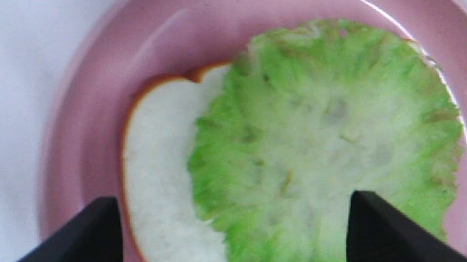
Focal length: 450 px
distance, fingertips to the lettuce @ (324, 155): 7.0 centimeters
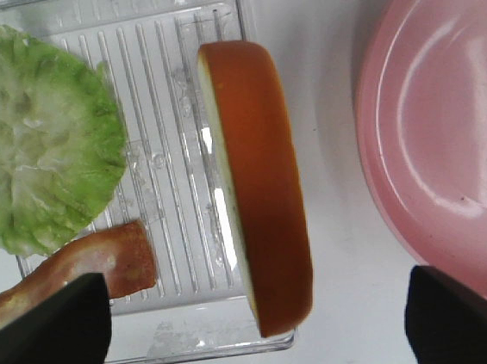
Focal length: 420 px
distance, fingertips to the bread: 3.5 centimeters
